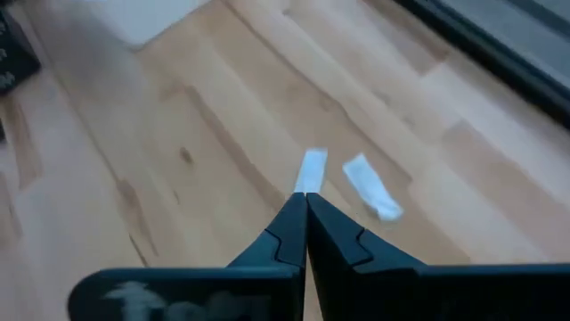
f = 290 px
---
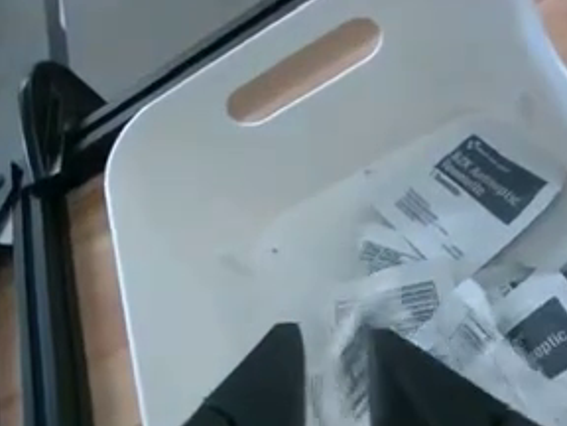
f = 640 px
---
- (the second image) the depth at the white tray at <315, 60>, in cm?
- 21.9 centimetres
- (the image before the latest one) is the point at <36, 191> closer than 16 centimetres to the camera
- no
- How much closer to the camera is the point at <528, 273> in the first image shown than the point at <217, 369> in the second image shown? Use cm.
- 16.6 centimetres
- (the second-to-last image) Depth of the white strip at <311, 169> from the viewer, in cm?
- 26.5 centimetres
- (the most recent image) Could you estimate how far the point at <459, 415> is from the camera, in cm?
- 7.2 centimetres
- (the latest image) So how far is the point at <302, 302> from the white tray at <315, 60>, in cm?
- 8.8 centimetres
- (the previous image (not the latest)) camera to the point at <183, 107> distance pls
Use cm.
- 30.6 centimetres
